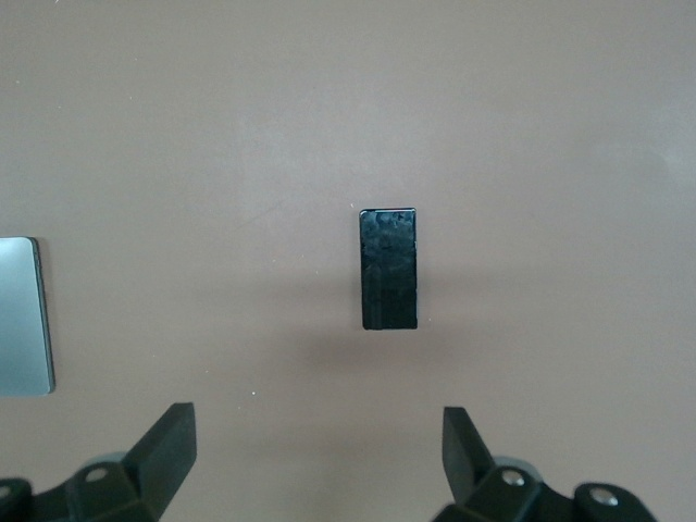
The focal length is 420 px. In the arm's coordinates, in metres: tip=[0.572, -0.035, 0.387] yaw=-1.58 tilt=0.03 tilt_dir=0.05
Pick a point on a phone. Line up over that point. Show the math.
Phone: at (387, 228)
Where the gripper would land: (340, 281)
Gap right in the picture ~ 0.061 m
Gap up in the picture ~ 0.068 m
Picture right, in the arm's axes = (cos(yaw), sin(yaw)) = (cos(-1.58), sin(-1.58)) = (-0.009, -1.000)
Picture up, in the arm's axes = (-sin(yaw), cos(yaw)) = (1.000, -0.009)
Move = gap right * picture right + gap up * picture up = 0.061 * (-0.009, -1.000) + 0.068 * (1.000, -0.009) = (0.067, -0.062) m
Goal = tip + move = (0.572, -0.035) + (0.067, -0.062) = (0.639, -0.097) m
Distance to move = sqrt(0.067**2 + (-0.062)**2) = 0.091 m
Already lined up (within 0.02 m)? 0.091 >= 0.02, so no
